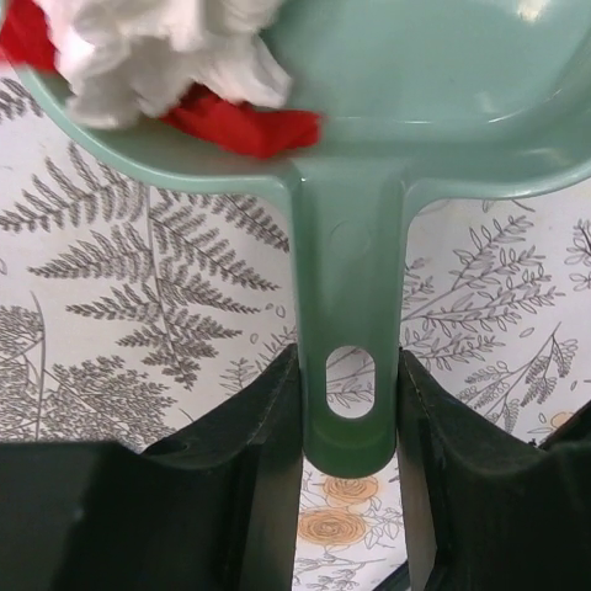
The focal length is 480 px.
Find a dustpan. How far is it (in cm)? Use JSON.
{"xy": [462, 99], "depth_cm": 12.3}
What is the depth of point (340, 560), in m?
0.28
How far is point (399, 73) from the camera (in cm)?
12.0
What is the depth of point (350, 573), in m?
0.29
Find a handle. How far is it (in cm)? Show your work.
Pixel: (347, 212)
Edge pixels: (298, 321), (399, 316)
Size in the image = √((399 - 298)² + (321 - 316)²) = 101 px
Physical size ≈ 2.5 cm
Distance = focal length · physical size / size in the image = 480 · 2.5 / 101 = 11.9 cm
